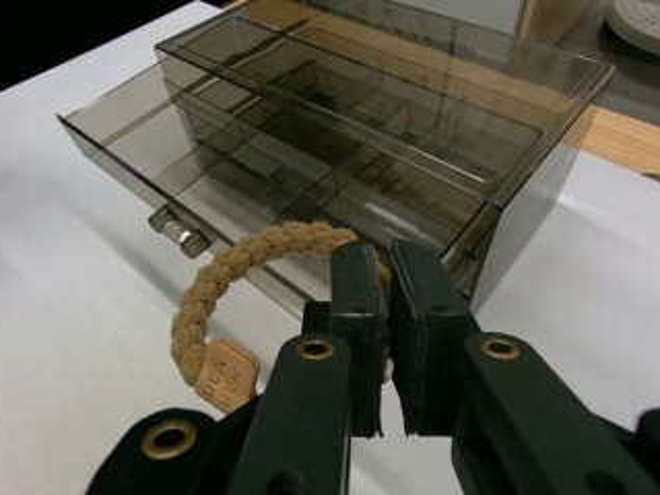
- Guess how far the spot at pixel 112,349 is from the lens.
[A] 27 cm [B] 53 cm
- A
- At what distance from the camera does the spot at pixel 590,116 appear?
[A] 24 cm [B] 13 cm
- A
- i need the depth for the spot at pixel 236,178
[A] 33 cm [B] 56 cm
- A
